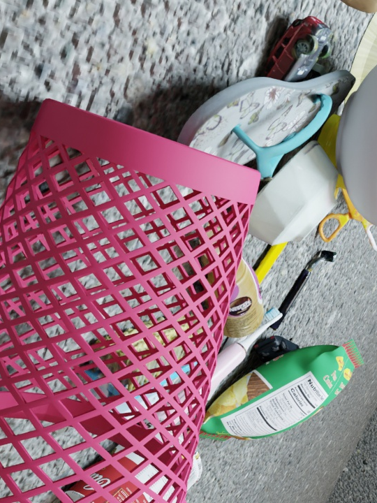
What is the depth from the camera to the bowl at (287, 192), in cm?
64.0
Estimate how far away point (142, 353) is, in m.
0.561
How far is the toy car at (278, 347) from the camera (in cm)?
95.1
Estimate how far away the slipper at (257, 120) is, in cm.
54.1
